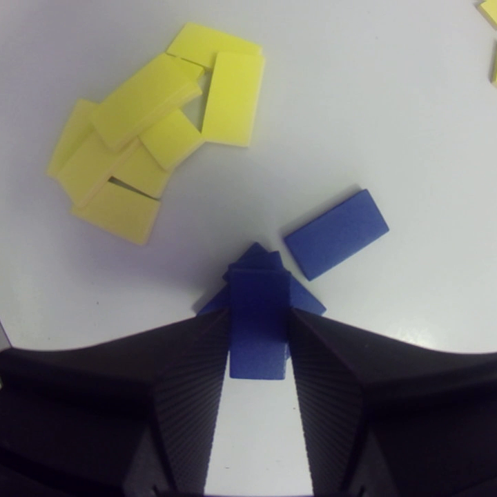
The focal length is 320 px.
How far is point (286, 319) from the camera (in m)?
0.129
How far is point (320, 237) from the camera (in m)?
0.130
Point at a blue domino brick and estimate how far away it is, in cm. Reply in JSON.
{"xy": [326, 242], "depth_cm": 13.0}
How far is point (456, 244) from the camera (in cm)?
13.6
